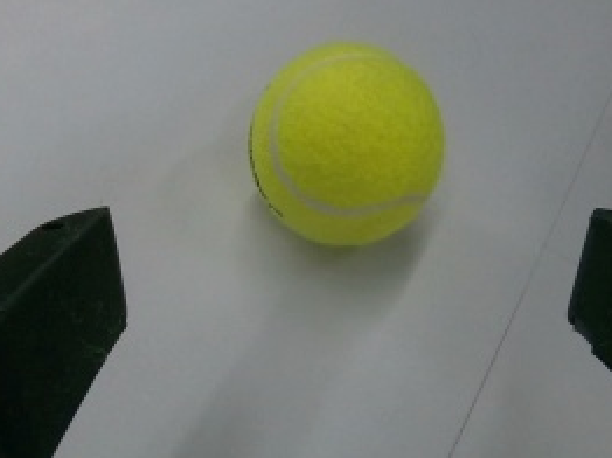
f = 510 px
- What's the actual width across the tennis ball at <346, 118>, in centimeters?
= 6.1
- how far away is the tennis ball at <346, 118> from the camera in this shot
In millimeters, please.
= 144
